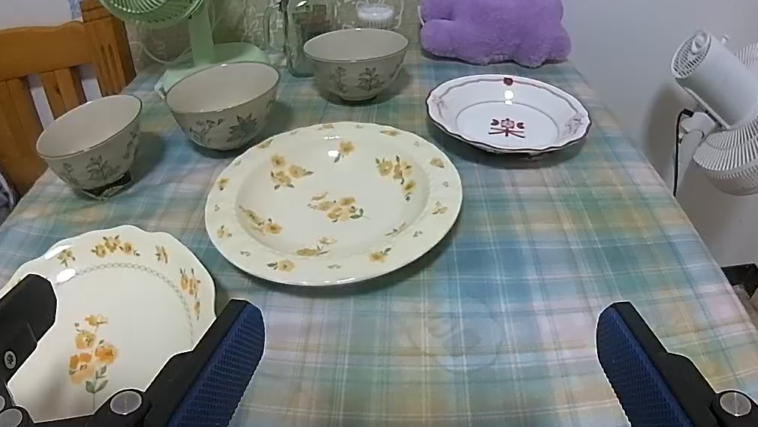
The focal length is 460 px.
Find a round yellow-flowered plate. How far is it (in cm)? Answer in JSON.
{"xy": [333, 201], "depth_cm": 38.9}
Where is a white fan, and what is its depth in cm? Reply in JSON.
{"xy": [746, 110], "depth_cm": 60.9}
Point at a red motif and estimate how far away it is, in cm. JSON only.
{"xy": [507, 116], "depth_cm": 52.1}
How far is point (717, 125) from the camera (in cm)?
66.5
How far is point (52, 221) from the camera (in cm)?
35.2
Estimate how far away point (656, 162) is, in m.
0.916
